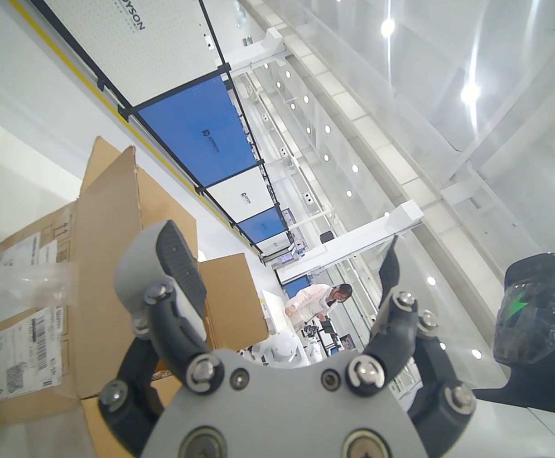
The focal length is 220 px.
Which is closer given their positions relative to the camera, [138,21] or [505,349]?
[505,349]

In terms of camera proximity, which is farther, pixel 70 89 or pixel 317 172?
pixel 317 172

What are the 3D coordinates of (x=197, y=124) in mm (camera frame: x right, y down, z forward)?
(-920, -1203, 2468)

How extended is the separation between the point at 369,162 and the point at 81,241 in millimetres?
6130

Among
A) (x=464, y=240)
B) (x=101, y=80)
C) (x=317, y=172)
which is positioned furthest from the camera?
(x=317, y=172)

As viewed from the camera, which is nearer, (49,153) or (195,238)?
(195,238)

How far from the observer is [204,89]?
2174 millimetres

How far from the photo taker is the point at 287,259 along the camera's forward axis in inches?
240.56

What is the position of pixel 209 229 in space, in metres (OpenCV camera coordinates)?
(-1.002, 0.011, 3.218)

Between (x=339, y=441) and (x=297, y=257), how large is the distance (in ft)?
20.02

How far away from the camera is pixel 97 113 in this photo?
172.1cm

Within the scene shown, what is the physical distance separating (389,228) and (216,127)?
15.041 ft

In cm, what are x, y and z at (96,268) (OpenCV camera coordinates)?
(-17.3, 3.8, 20.5)

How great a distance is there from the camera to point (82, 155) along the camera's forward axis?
1408 mm

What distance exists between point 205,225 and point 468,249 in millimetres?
5056

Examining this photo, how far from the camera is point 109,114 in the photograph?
1872mm

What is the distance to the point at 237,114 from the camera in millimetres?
2528

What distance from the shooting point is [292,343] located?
0.62m

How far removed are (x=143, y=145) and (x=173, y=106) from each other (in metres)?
0.52

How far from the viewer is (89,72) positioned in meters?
1.76

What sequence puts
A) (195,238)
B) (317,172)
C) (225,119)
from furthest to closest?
(317,172) → (225,119) → (195,238)

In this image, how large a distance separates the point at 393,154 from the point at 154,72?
4912mm

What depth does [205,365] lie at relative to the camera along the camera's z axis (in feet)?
0.20
